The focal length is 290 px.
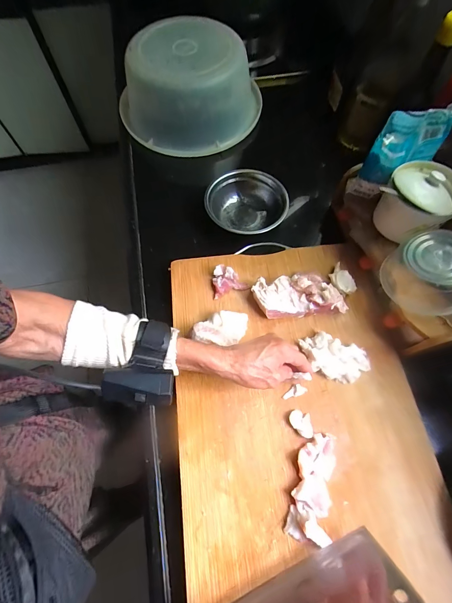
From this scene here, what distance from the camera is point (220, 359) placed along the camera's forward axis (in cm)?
33.4

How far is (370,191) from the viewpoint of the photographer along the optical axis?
0.476m

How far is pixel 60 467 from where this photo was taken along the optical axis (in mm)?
334

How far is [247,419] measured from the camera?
404 mm

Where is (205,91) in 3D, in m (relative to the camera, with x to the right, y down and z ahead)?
(-0.040, -0.415, 0.577)

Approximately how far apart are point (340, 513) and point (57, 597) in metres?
0.302

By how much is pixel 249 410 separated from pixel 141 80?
694 mm

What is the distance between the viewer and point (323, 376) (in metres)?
0.423

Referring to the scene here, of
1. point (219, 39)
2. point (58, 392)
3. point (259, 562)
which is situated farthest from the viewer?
point (219, 39)

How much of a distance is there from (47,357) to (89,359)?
4.1 centimetres

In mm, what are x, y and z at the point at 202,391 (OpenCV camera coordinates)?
(-33, 129, 419)

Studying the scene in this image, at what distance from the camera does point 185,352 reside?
329 mm

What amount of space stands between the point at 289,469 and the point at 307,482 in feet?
0.087

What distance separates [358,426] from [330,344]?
0.378ft

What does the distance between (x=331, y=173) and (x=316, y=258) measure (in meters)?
0.503

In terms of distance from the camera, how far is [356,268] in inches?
19.53

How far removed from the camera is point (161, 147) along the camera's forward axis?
2.110 feet

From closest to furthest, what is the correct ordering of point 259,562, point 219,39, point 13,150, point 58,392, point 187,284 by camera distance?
point 259,562 → point 58,392 → point 187,284 → point 219,39 → point 13,150

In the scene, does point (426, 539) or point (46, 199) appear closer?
point (426, 539)

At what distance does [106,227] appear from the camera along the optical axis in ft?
5.890

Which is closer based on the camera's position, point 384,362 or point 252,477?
point 252,477

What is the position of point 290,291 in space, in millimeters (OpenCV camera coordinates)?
(101, -16, 459)
